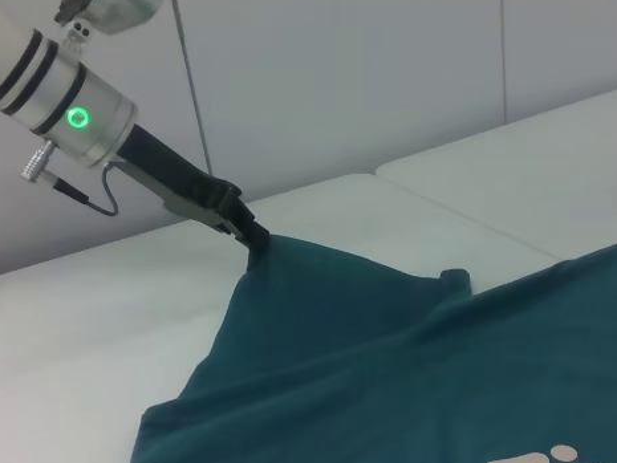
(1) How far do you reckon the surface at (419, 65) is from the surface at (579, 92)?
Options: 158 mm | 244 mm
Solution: 244 mm
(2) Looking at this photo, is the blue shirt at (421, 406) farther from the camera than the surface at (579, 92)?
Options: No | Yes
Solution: No
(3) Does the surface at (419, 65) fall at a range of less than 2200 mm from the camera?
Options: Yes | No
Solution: Yes
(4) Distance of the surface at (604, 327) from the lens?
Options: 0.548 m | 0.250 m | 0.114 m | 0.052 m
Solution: 0.548 m
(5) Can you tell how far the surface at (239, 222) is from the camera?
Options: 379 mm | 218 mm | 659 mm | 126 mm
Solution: 659 mm
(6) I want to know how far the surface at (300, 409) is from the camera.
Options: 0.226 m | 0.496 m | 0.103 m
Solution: 0.496 m
